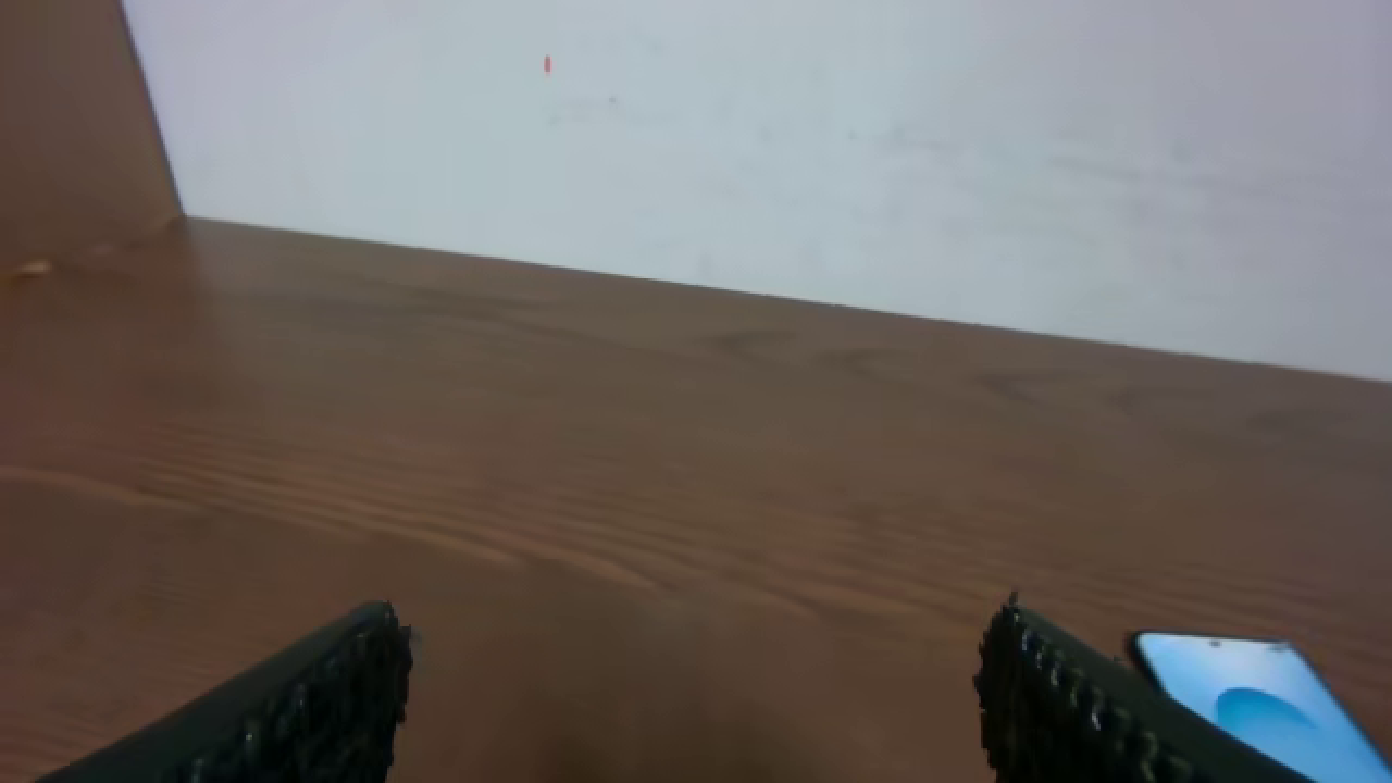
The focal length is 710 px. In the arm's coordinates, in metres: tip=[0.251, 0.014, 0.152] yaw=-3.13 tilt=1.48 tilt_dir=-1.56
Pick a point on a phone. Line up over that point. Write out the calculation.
Phone: pixel (1245, 681)
Where the gripper would land: below the image
Gap right in the image ≈ 0.242 m
Gap up in the image ≈ 0.125 m
Image right, in the arm's axes = (cos(yaw), sin(yaw)) = (cos(-3.13), sin(-3.13)) = (-1.000, -0.012)
Image up, in the arm's axes = (-sin(yaw), cos(yaw)) = (0.012, -1.000)
Move = gap right · image right + gap up · image up = 0.242 · (-1.000, -0.012) + 0.125 · (0.012, -1.000) = (-0.240, -0.128) m
Goal = tip + move = (0.251, 0.014) + (-0.240, -0.128) = (0.011, -0.114) m
Distance to move = √((-0.240)² + (-0.128)²) = 0.272 m
Already lined up (within 0.02 m)? 0.272 ≥ 0.02, so no
